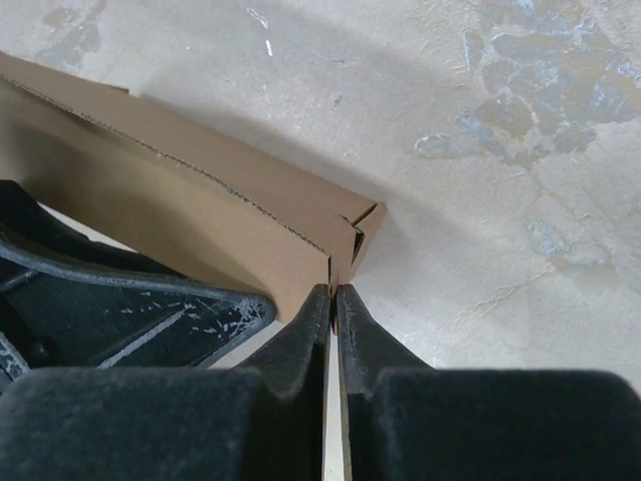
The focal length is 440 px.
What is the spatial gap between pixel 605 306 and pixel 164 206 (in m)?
0.232

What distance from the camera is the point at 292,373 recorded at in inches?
2.95

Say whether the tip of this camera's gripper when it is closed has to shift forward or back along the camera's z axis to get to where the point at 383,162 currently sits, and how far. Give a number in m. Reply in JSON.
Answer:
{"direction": "forward", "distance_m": 0.103}

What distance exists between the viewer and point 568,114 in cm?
22.1

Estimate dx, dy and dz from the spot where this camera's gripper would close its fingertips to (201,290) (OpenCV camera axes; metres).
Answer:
(-0.049, 0.001, 0.017)

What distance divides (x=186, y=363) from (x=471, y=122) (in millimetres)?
187

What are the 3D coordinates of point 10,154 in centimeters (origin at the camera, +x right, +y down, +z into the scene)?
(-14.1, -3.9, 20.3)

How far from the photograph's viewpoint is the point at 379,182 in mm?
255

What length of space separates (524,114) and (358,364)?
0.200 m

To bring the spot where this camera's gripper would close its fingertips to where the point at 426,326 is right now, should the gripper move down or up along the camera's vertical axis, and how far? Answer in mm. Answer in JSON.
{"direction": "down", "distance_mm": 34}

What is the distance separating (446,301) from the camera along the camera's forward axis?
0.255m

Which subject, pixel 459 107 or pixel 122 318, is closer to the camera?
pixel 122 318

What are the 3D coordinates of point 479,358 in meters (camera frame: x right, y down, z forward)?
(0.095, 0.070, 0.255)

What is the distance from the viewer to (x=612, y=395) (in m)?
0.032

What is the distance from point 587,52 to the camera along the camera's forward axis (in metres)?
0.214

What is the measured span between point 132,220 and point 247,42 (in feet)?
0.447

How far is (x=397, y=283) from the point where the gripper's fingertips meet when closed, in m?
0.120

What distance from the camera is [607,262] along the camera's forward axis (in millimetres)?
226

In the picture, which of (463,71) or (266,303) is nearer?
(266,303)

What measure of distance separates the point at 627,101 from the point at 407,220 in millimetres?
126

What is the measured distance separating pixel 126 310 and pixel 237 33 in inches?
7.29

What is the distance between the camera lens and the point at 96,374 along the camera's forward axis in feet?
0.112

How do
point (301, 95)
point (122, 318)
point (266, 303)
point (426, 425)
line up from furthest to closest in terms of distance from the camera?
point (301, 95)
point (266, 303)
point (122, 318)
point (426, 425)

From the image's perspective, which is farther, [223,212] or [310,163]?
[310,163]

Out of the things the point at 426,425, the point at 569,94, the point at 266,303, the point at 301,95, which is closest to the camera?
the point at 426,425

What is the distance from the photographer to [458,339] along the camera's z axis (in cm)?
25.6

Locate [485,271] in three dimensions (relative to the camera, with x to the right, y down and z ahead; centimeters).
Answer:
(9.5, 1.7, 24.6)
